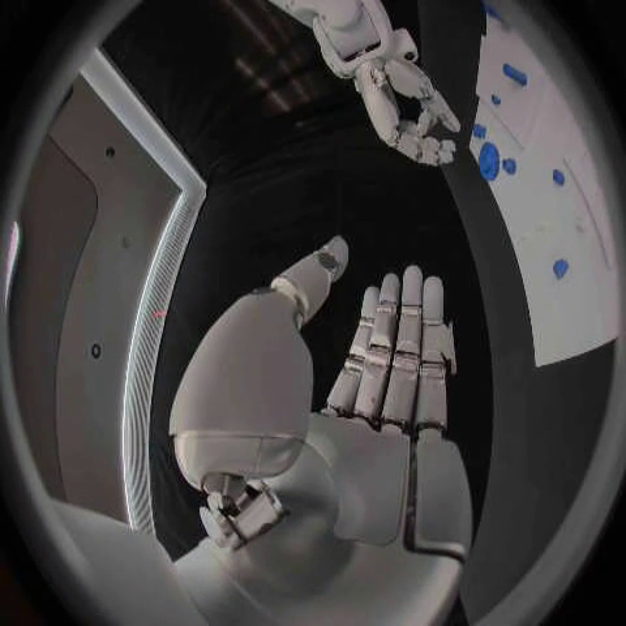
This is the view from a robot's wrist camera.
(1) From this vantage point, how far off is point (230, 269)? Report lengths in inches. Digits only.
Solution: 37.7
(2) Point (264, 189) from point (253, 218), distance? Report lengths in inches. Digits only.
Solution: 8.5
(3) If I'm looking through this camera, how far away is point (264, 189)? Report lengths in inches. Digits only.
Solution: 43.0
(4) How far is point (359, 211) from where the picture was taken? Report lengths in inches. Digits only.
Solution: 30.6
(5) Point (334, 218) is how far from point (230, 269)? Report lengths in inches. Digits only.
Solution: 24.6
